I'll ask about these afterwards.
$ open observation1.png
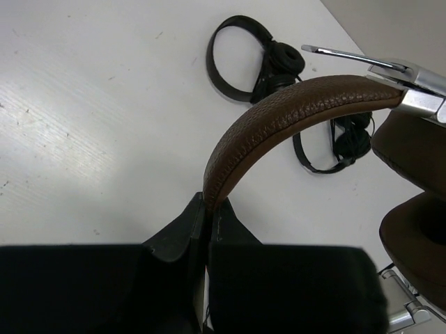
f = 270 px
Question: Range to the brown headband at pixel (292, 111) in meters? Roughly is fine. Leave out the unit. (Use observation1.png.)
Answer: 0.10

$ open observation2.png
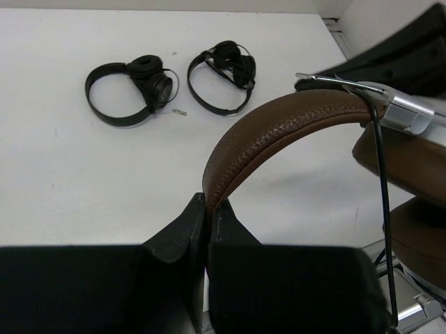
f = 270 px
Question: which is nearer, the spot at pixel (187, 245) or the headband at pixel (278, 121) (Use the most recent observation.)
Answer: spot at pixel (187, 245)

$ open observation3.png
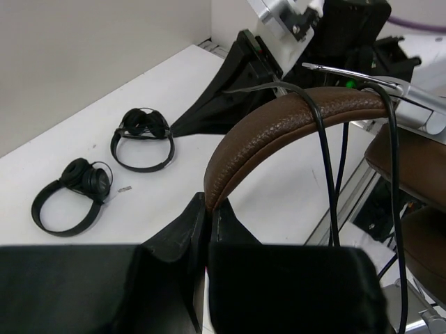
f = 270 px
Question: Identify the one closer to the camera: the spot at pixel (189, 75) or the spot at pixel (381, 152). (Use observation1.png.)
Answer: spot at pixel (381, 152)

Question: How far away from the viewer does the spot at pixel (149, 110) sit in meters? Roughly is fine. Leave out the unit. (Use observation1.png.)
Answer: 0.40

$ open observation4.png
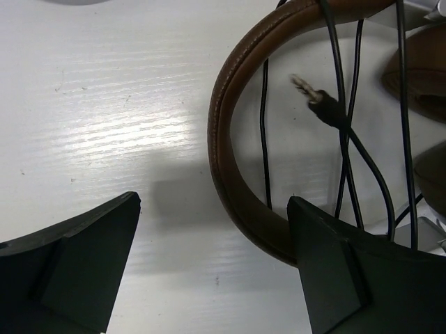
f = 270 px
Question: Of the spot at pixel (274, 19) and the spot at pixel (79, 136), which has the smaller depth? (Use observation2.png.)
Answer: spot at pixel (79, 136)

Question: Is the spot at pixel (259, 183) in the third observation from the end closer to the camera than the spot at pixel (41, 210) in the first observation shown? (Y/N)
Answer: N

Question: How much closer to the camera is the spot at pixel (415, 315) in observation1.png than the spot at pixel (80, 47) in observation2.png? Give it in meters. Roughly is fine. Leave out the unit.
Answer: 0.43

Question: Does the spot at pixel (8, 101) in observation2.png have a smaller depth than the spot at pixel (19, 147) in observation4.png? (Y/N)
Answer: N

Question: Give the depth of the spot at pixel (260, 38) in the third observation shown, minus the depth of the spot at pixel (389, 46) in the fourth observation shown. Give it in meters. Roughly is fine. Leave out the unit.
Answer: 0.09

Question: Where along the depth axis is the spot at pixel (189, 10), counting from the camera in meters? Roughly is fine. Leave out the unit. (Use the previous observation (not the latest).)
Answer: 0.89

